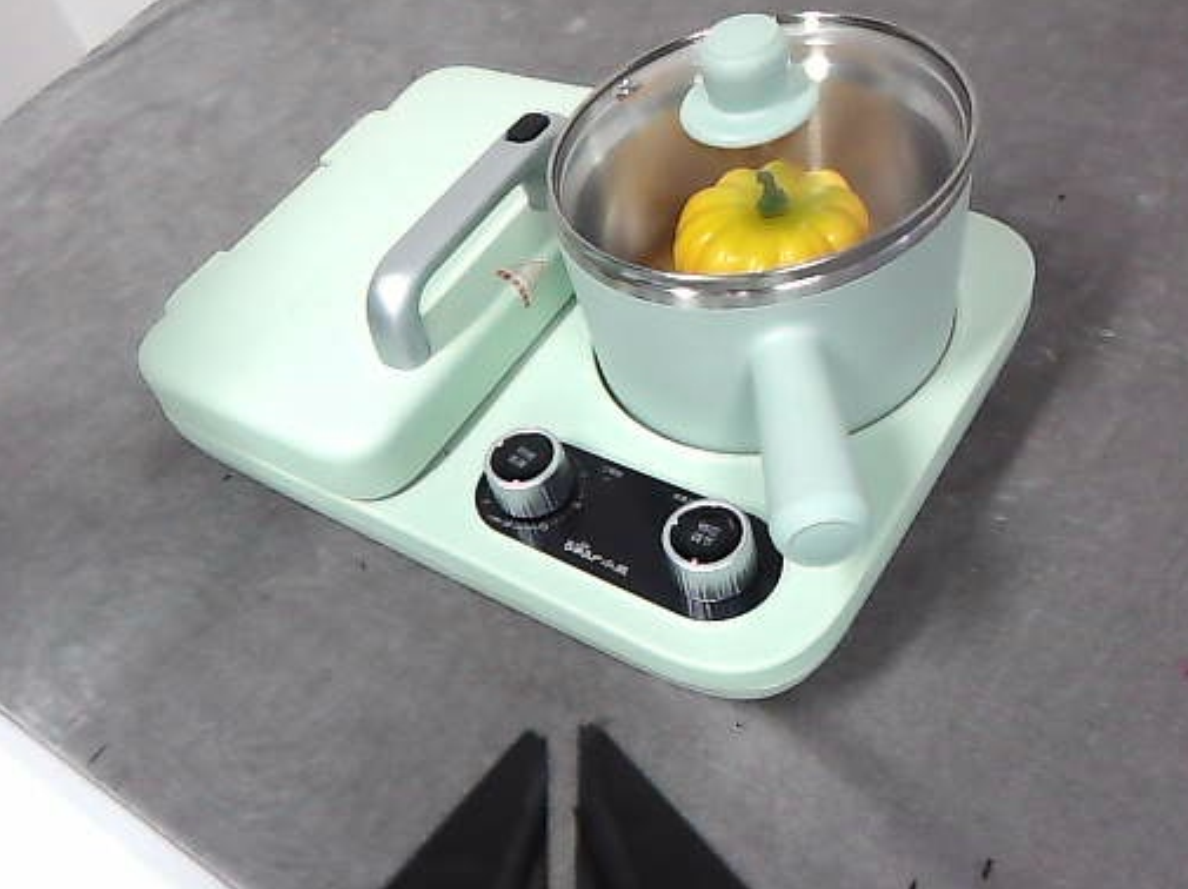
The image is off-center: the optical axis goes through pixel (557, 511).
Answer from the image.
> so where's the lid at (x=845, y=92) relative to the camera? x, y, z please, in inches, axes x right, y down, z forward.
(4.4, -6.4, 16.2)
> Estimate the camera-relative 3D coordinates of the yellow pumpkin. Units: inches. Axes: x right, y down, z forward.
(3.6, -4.7, 16.8)
